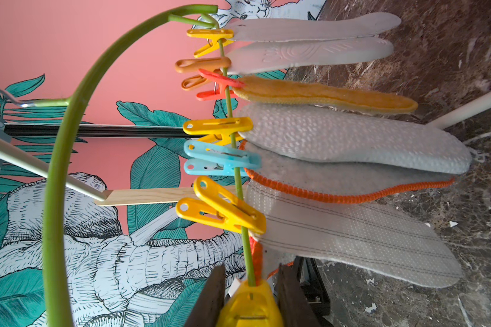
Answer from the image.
- axial distance tip to the lowest yellow clip at pixel (234,215): 0.03 m.
- the lowest yellow clip at pixel (234,215) left-right offset from the gripper axis: Left: 0.01 m.
- in-hand camera vertical offset from the tool axis to the lowest yellow clip at pixel (234,215): Up: 0.01 m.
